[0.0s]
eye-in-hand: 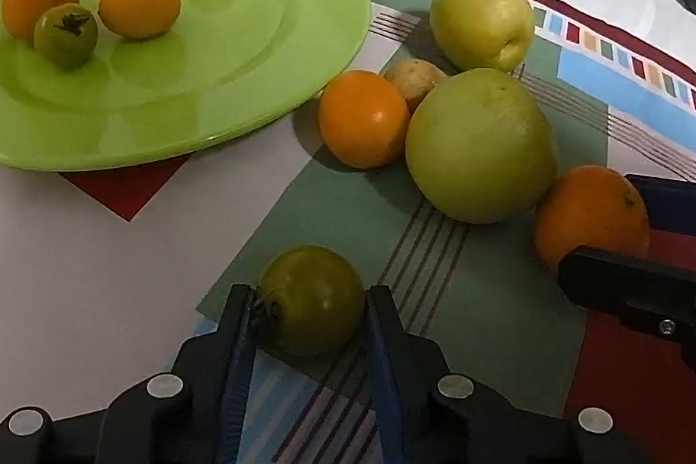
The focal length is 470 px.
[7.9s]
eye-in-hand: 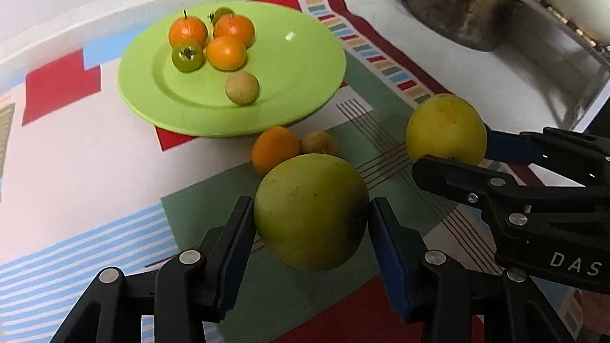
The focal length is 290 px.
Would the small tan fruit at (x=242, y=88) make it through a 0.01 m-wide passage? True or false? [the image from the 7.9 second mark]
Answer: false
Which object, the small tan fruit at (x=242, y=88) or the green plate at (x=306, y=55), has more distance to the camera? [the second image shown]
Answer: green plate
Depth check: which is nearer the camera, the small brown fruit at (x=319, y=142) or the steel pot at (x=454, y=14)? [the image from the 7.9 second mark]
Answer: small brown fruit
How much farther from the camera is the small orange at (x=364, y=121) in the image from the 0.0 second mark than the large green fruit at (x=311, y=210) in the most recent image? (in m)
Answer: 0.054
